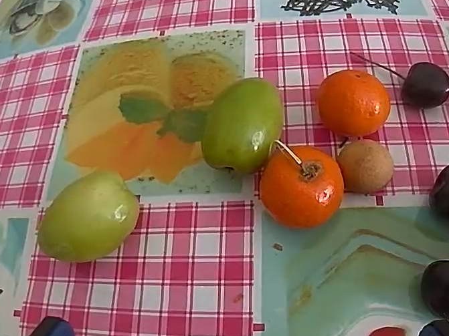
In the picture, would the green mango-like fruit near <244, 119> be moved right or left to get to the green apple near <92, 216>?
left
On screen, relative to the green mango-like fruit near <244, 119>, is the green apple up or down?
down
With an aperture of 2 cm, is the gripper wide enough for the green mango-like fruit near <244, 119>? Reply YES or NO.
NO
